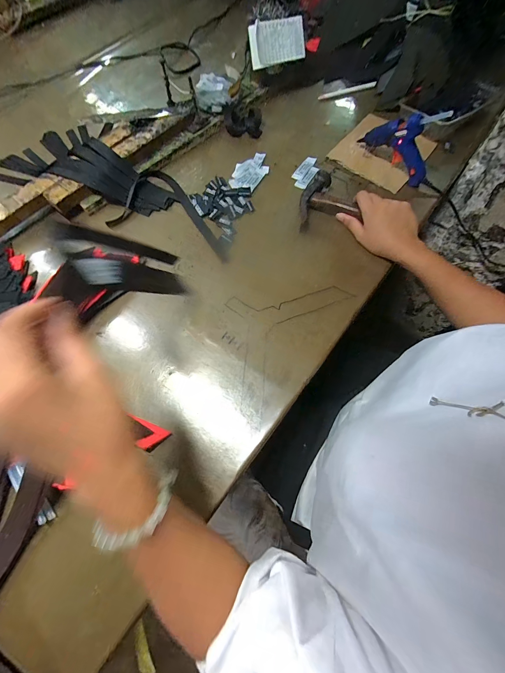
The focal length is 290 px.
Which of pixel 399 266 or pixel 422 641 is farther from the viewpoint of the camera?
pixel 399 266

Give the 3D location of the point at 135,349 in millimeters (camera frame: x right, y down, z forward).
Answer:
(-169, 19, 417)

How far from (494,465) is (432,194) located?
52.5 cm

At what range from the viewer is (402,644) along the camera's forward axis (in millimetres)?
145

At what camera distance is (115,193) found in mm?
511

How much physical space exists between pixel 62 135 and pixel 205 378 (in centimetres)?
63.0

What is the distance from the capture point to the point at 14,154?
0.59m

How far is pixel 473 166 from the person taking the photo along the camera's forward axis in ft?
1.81

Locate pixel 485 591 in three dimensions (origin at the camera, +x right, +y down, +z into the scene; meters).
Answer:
(0.109, 0.120, 0.135)

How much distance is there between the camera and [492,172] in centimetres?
49.1

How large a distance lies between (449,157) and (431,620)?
2.426 ft

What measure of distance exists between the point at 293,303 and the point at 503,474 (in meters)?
0.32

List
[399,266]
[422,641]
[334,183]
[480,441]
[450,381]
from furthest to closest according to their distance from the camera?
[334,183]
[399,266]
[450,381]
[480,441]
[422,641]

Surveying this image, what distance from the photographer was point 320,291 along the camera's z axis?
45.4cm

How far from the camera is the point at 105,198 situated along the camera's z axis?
51.7cm

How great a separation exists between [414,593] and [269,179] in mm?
597

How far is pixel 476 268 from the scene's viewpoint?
1.981 feet

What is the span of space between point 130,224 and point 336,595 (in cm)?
57.0

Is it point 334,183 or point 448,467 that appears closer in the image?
point 448,467

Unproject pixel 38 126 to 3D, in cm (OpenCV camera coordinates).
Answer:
(-45.0, -44.0, 60.6)

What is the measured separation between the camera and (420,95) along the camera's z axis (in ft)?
1.90

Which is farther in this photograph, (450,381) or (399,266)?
(399,266)

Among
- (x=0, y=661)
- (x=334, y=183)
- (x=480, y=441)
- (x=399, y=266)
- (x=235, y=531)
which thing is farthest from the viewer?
(x=235, y=531)
